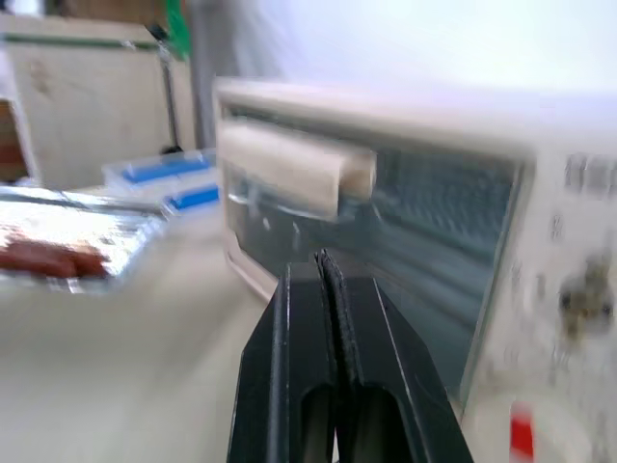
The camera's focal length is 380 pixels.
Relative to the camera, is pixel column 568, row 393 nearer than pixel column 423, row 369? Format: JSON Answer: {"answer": false}
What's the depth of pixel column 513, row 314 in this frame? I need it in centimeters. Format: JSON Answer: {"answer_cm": 17.3}
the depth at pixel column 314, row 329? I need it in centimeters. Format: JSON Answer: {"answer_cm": 6.5}
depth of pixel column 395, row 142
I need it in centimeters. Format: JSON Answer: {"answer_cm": 20.5}
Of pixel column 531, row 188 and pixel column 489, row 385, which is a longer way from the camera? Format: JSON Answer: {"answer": "pixel column 489, row 385"}
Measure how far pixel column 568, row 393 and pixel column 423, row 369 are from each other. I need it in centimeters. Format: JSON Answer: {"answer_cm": 14.6}
